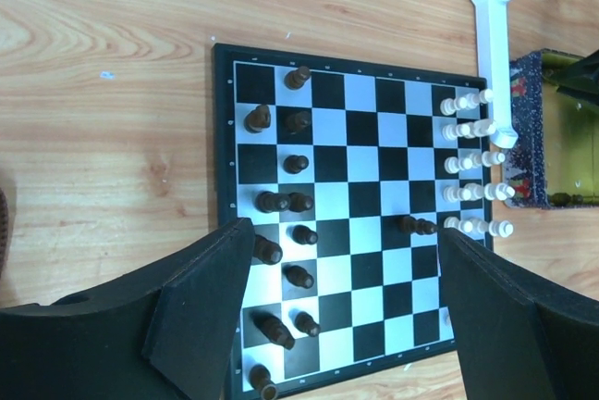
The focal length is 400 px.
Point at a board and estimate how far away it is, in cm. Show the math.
Position in the image: (375, 178)
Edges: (348, 60), (361, 375)
Size in the image = sqrt((361 - 348)^2 + (375 - 60)^2) = 315 px
Real size: about 27.8 cm
Distance = focal length * real size / size in the image = 400 * 27.8 / 315 = 35.3 cm
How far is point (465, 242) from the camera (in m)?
0.119
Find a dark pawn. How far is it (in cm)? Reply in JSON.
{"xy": [266, 251], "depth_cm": 26.7}
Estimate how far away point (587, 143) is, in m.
0.528
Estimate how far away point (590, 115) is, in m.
0.529
